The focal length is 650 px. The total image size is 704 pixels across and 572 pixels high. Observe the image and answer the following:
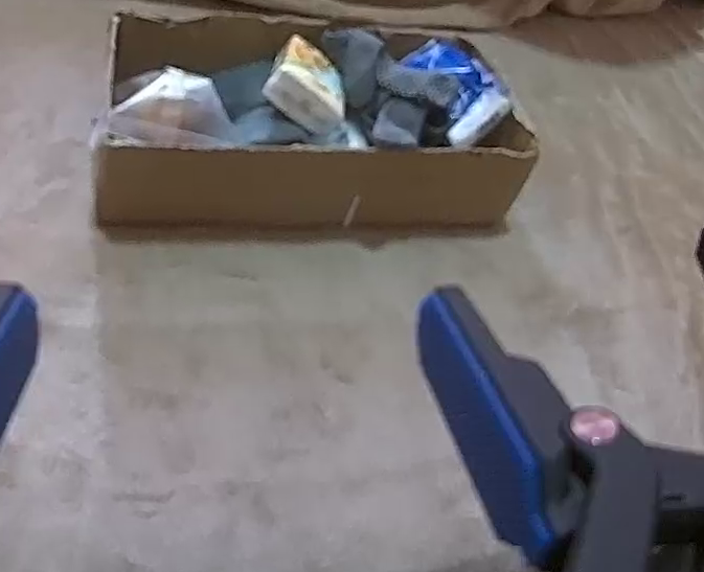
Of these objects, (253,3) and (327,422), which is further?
(253,3)

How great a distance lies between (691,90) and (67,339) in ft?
2.157

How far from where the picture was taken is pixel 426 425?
333mm

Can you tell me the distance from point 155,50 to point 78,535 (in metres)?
0.295

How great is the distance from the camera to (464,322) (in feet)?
0.373

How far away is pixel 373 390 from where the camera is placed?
0.335 meters

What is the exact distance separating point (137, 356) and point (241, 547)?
10.8cm

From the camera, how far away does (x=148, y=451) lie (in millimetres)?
284

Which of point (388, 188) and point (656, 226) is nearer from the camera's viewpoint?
point (388, 188)

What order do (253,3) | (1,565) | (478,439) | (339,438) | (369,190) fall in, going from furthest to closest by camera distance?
(253,3), (369,190), (339,438), (1,565), (478,439)

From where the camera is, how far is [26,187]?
34.3 cm

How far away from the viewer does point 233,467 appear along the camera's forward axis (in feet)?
0.960

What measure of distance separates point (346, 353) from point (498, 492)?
0.247 m

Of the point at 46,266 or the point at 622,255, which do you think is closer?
the point at 46,266

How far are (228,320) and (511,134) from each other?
0.211 meters

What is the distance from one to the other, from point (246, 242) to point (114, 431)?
133 millimetres

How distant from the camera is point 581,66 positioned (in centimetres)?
59.0

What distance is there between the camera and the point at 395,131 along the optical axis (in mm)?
351

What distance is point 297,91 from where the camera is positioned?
349mm

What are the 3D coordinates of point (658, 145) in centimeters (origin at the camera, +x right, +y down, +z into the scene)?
(28.5, -11.0, 53.4)

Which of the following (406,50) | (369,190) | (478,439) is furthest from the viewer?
(406,50)

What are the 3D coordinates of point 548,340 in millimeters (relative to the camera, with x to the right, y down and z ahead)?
(119, 37, 378)

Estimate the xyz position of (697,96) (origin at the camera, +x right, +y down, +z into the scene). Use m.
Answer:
(0.390, -0.179, 0.616)
